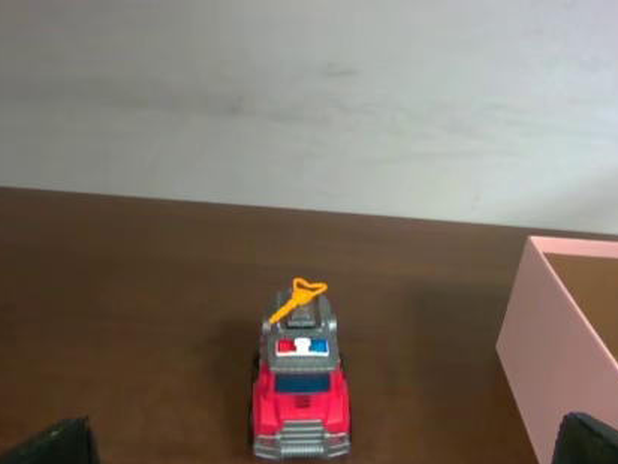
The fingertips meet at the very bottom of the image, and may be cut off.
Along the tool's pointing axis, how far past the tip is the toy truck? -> Around 15.1 cm
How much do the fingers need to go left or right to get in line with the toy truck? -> Left by 1.7 cm
